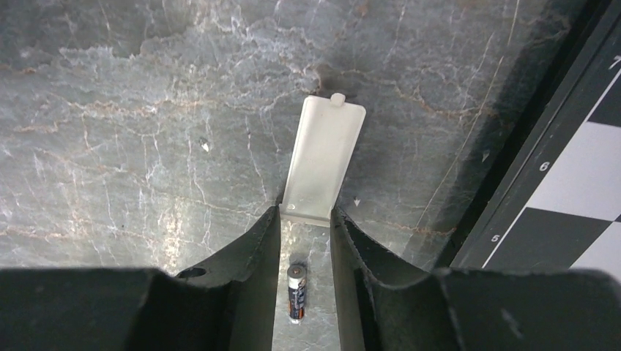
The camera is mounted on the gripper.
Query: So which is further, the spot at pixel (280, 57) or the spot at pixel (45, 159)?
A: the spot at pixel (45, 159) B: the spot at pixel (280, 57)
Result: A: the spot at pixel (45, 159)
Query: How far does the spot at pixel (575, 155) sit from the spot at pixel (138, 160)?
A: 0.47 meters B: 0.28 meters C: 0.77 meters D: 0.17 meters
Result: D: 0.17 meters
Query: Depth to the spot at pixel (103, 246), please.
A: 0.10 meters B: 0.17 meters
Result: B: 0.17 meters
Query: the spot at pixel (575, 155) vs the spot at pixel (138, 160), which is further away
A: the spot at pixel (575, 155) B: the spot at pixel (138, 160)
Result: B: the spot at pixel (138, 160)
